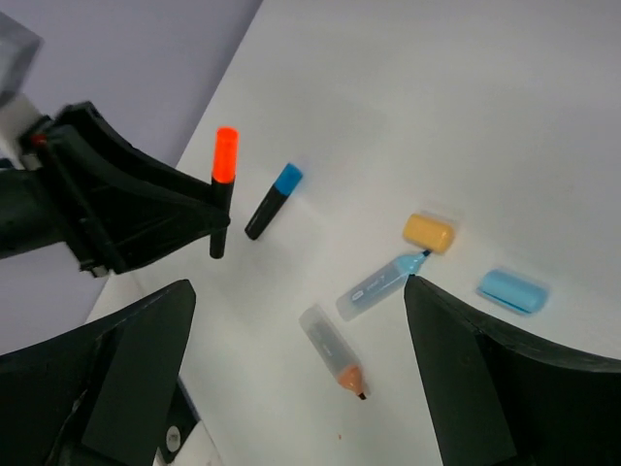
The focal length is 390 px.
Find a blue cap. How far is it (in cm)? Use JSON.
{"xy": [289, 177], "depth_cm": 45.7}
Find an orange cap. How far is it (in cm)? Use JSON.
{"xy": [225, 154], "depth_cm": 26.6}
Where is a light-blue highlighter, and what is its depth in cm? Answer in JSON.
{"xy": [389, 279], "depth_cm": 34.2}
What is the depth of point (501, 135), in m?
0.32
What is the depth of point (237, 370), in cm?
45.0
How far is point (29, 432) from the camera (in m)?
0.06
